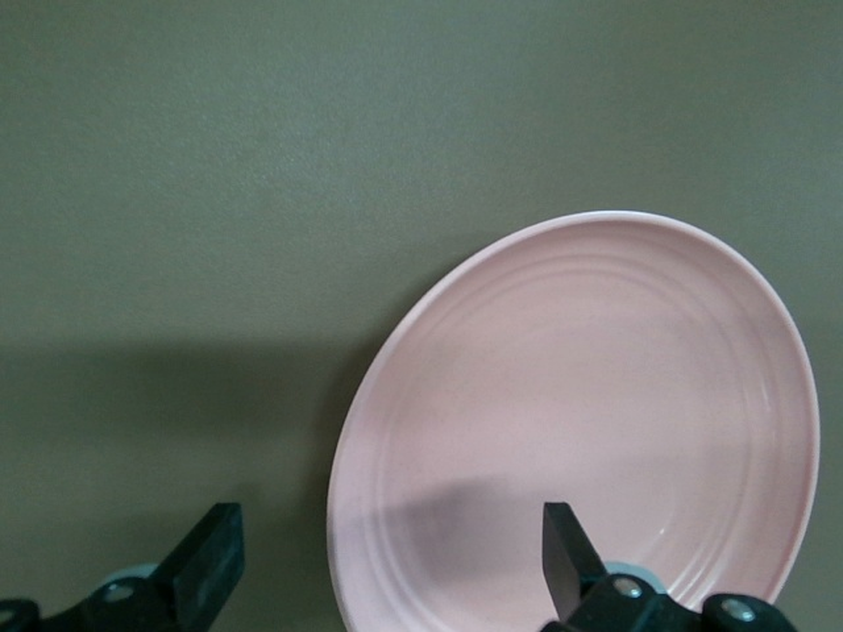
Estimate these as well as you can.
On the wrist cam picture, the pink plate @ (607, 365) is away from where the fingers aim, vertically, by 0.041 meters up.
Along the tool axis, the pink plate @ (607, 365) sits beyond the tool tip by 0.042 meters.
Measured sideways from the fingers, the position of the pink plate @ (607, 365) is 0.083 meters to the right.
